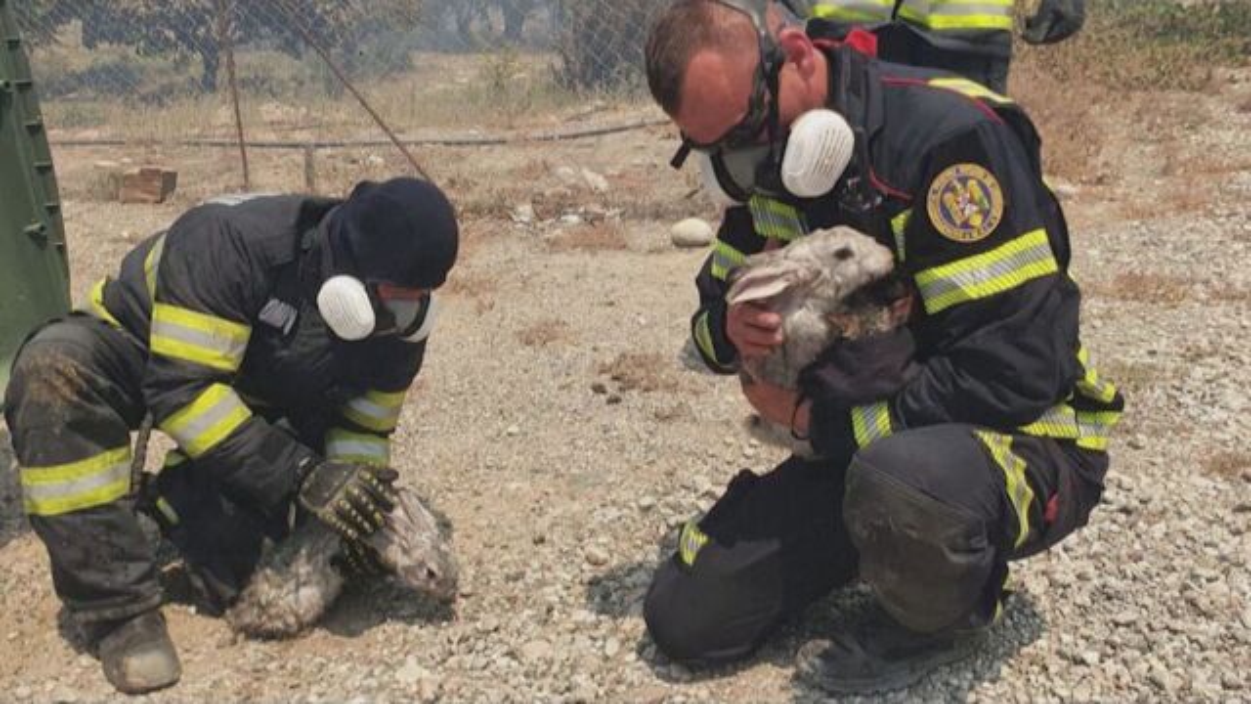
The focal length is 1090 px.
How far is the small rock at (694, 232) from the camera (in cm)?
687.1
